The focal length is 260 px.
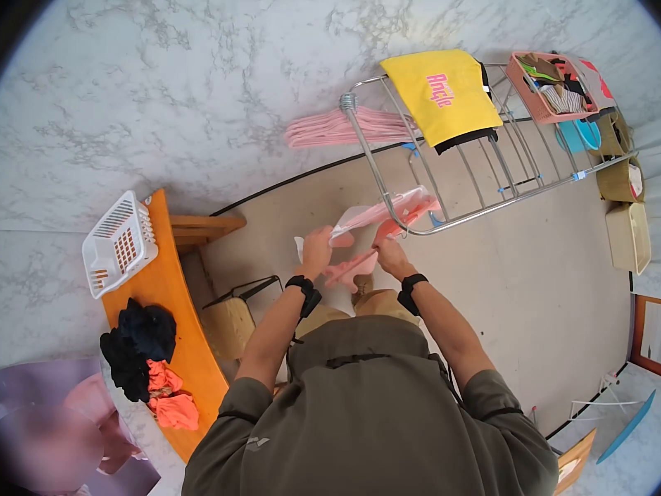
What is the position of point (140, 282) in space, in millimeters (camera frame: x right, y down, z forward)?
(-711, 118, 744)

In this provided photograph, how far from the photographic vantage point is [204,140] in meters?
0.715

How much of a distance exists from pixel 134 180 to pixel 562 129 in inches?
59.69

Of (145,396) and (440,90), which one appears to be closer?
(440,90)

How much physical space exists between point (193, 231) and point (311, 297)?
107.1cm

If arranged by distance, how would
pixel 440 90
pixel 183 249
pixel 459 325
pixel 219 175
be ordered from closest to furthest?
1. pixel 459 325
2. pixel 440 90
3. pixel 219 175
4. pixel 183 249

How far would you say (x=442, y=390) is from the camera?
0.773 feet

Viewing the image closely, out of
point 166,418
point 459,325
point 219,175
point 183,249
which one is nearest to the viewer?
point 459,325

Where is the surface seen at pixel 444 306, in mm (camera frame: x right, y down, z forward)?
(207, 106, 419)

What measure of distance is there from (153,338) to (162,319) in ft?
0.279

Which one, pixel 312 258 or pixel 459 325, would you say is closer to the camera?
pixel 459 325

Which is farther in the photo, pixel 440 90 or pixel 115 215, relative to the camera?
pixel 115 215

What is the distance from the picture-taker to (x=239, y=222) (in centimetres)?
140.1

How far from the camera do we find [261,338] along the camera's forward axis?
0.389 metres

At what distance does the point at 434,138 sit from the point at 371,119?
211mm

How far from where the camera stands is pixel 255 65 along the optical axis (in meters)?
0.494

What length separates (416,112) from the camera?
0.565 meters

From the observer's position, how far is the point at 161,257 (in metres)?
0.730

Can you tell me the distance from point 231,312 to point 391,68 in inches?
42.01

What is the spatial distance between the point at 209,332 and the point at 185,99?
95.3cm

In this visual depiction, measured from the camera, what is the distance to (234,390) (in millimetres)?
291

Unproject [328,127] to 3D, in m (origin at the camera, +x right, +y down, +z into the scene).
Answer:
(-0.010, -0.357, 0.696)

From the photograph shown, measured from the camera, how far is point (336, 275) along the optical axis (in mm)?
744
